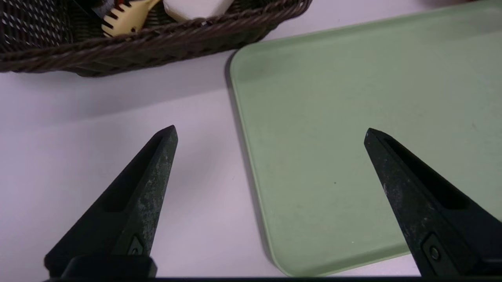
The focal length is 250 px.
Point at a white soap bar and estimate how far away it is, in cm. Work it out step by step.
Location: (196, 11)
Endpoints: (166, 10), (226, 10)
Apparent size = 226 - 166 = 60 px
True size ≈ 6.7 cm
Distance = focal length × true size / apparent size = 250 × 6.7 / 60 = 27.9 cm
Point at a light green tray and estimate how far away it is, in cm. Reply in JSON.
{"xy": [400, 75], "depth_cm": 31.0}
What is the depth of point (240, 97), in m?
0.301
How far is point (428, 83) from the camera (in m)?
0.308
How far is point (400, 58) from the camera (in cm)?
31.4
